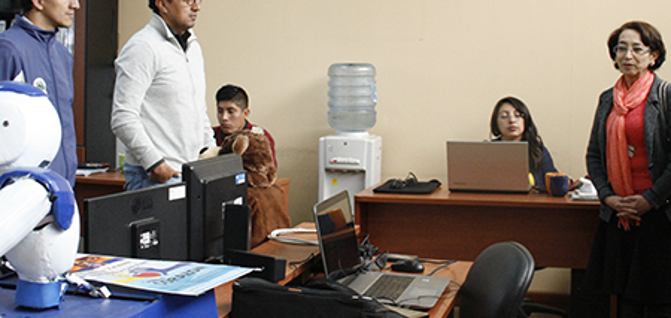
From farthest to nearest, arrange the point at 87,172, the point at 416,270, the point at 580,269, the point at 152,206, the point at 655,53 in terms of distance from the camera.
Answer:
the point at 87,172 > the point at 580,269 > the point at 655,53 > the point at 416,270 > the point at 152,206

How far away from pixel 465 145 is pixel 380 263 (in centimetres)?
115

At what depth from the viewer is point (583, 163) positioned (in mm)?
4142

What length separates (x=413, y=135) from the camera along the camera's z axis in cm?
448

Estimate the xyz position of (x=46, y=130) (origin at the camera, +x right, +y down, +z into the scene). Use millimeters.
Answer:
(-452, -44, 1104)

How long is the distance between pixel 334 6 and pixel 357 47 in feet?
1.00

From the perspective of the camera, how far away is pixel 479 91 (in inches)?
171

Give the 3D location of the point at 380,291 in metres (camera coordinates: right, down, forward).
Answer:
(0.13, 0.38, 1.97)

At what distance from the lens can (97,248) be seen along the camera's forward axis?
1.50 m

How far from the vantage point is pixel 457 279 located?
2164 millimetres

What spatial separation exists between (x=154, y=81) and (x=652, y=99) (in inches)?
75.3

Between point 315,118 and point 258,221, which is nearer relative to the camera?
point 258,221

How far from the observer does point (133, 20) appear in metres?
5.03

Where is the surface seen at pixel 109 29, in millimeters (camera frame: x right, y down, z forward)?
(-1574, -903, 4929)

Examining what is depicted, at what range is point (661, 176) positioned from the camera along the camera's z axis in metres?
2.64

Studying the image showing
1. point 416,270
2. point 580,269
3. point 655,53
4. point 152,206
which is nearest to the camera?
point 152,206

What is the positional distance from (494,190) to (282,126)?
1862 mm

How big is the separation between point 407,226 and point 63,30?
2.69 metres

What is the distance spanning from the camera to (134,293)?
1.20 meters

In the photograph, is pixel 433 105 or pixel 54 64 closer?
pixel 54 64

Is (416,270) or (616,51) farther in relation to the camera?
(616,51)

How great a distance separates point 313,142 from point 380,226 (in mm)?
1368

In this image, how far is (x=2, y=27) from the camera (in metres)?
4.71
